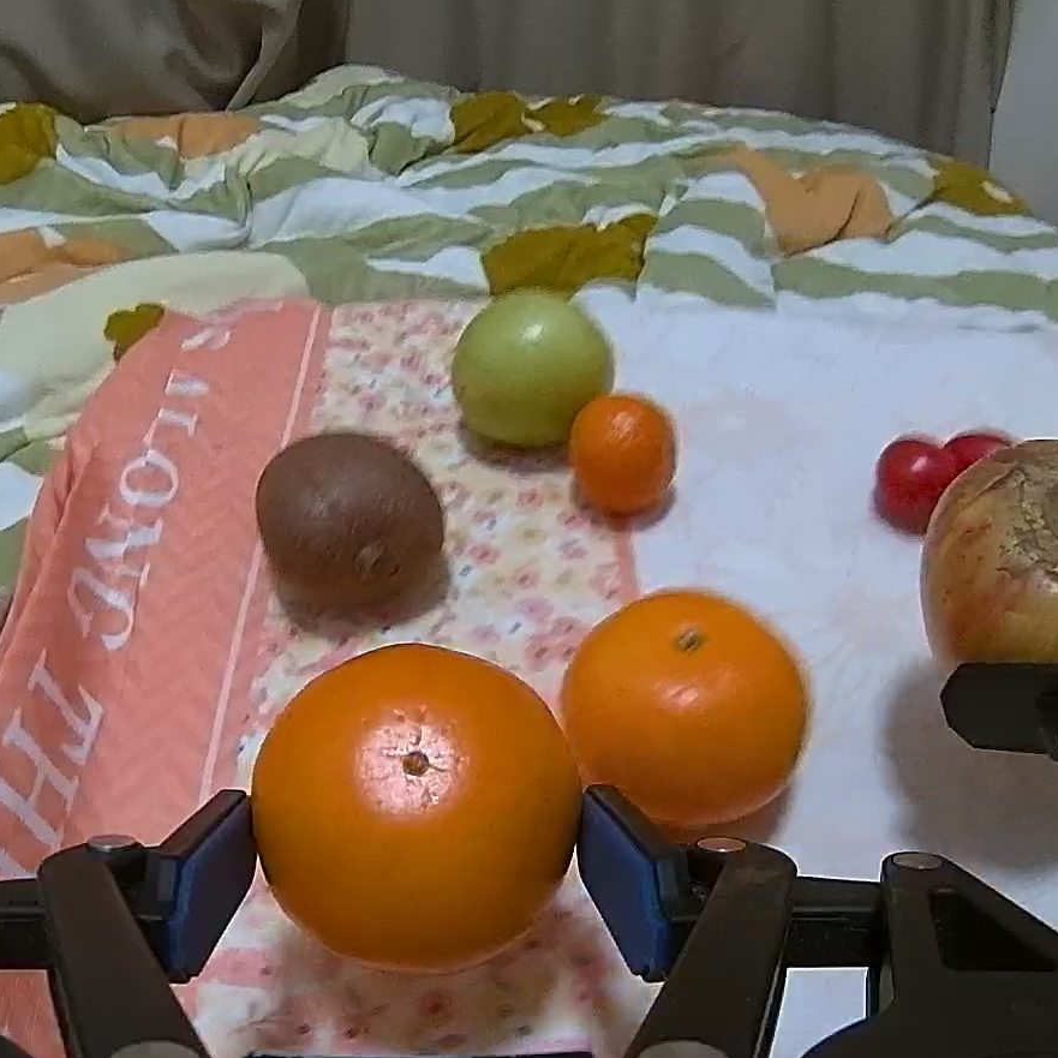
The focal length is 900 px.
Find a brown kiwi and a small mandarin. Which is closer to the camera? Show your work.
Brown kiwi: pixel (351, 522), depth ≈ 23.4 cm
Small mandarin: pixel (620, 452), depth ≈ 26.3 cm
Comparison: 23.4 < 26.3
Closer: brown kiwi
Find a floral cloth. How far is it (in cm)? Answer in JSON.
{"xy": [516, 536], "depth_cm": 27.6}
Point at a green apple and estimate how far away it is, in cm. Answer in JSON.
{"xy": [532, 366], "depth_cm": 27.7}
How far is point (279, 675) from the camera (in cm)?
24.2
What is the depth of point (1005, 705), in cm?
14.2
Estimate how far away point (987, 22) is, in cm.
99.2
